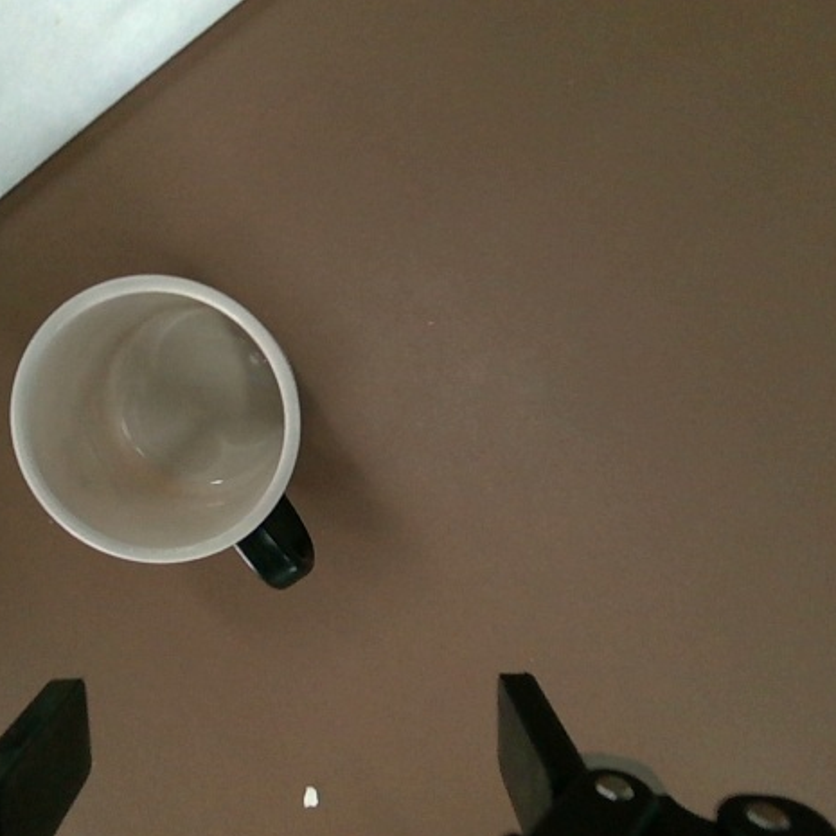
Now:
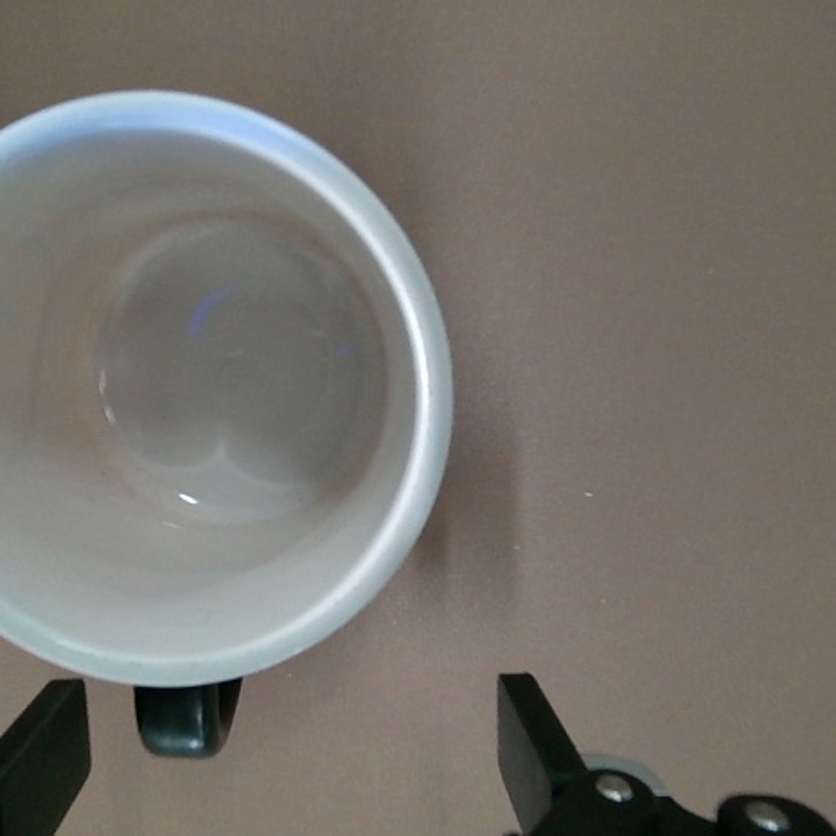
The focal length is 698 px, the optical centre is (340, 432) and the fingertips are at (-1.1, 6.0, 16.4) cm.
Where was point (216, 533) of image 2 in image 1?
[243, 490]
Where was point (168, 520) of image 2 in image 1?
[211, 501]
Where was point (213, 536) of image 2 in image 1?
[242, 492]
